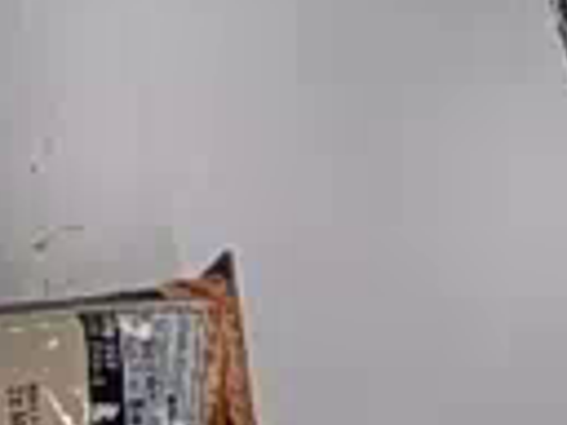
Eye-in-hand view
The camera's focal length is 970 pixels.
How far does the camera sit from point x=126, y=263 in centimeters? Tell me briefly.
Close to 30.1 cm.
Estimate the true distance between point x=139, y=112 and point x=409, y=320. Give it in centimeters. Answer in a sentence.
It's about 14.0 cm.
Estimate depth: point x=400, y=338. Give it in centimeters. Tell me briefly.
Looks like 38.0 cm.
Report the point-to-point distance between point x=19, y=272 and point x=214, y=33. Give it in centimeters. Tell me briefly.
13.9 cm
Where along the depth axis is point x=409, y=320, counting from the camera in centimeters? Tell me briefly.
38.8 cm, roughly.
